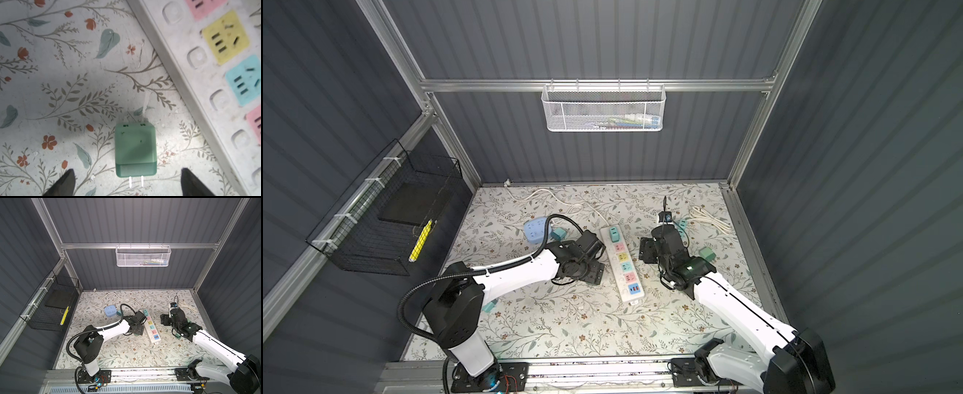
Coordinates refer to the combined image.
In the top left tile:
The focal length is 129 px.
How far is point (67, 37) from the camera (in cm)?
13.8
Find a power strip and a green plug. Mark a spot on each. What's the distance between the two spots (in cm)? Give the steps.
Power strip: pixel (208, 80), depth: about 11.7 cm
Green plug: pixel (135, 150), depth: about 12.3 cm
Difference in the image plane: about 8.9 cm
Depth difference = 12.3 - 11.7 = 0.6 cm
Distance = sqrt(difference in the image plane^2 + depth difference^2) = sqrt(8.9^2 + 0.6^2) = 8.9 cm
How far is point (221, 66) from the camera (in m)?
0.116
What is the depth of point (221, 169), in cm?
15.5
